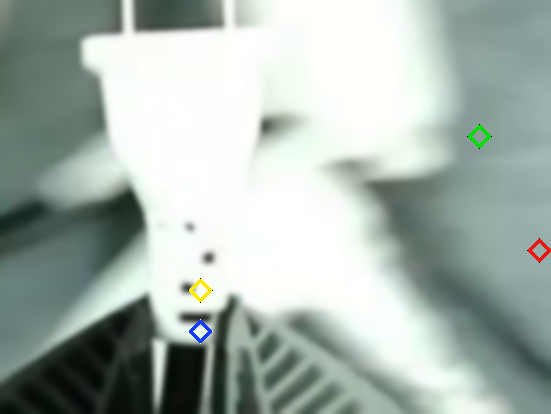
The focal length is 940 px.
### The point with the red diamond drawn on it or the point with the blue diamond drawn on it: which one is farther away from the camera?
The point with the red diamond drawn on it

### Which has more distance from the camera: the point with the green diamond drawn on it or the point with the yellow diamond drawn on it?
The point with the green diamond drawn on it

